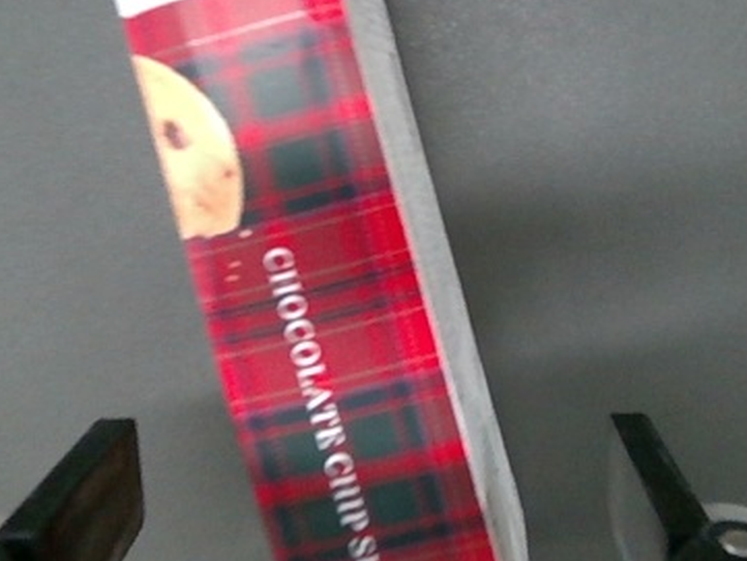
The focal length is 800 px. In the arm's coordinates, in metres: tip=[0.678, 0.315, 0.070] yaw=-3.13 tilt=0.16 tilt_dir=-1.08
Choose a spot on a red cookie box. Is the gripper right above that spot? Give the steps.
Red cookie box: pixel (313, 278)
Where the gripper would land: (366, 419)
Offset right in the image ≈ -0.007 m
Offset up in the image ≈ 0.032 m
Image right, in the arm's axes = (cos(yaw), sin(yaw)) = (cos(-3.13), sin(-3.13)) = (-1.000, -0.012)
Image up, in the arm's axes = (-sin(yaw), cos(yaw)) = (0.012, -1.000)
Move = offset right × image right + offset up × image up = -0.007 × (-1.000, -0.012) + 0.032 × (0.012, -1.000) = (0.007, -0.032) m
New position = tip + move = (0.678, 0.315) + (0.007, -0.032) = (0.685, 0.283) m
Distance to move = √(0.007² + (-0.032)²) = 0.033 m
Lined up (within 0.02 m)? 0.033 ≥ 0.02, so no
